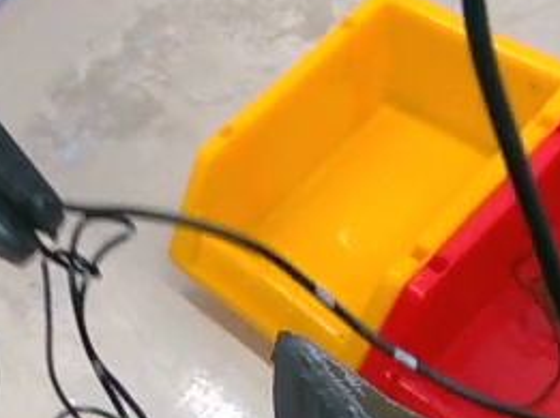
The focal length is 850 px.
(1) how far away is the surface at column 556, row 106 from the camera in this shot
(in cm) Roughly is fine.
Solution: 40 centimetres from the camera.
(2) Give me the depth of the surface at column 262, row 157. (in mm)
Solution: 443 millimetres.
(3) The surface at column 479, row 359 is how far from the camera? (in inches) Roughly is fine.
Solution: The camera is 16 inches from the surface at column 479, row 359.
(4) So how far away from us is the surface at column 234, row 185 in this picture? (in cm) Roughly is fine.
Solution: The depth is 44 centimetres.
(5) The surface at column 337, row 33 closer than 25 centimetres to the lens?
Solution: No.
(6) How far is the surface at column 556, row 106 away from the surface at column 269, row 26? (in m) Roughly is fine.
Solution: They're about 0.22 metres apart.
